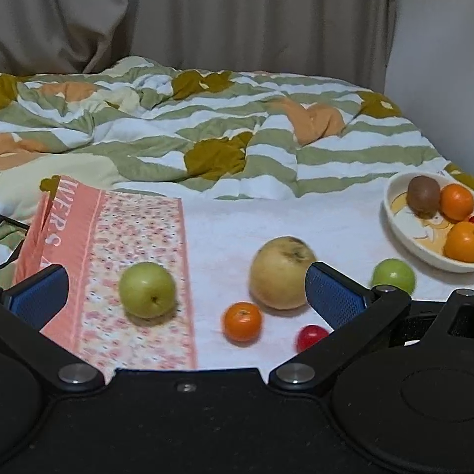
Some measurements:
The real width of the green apple is roughly 5.3 centimeters.
Between the green apple and the towel, the one closer to the camera is the green apple.
The depth of the yellow pear is 32.1 centimeters.
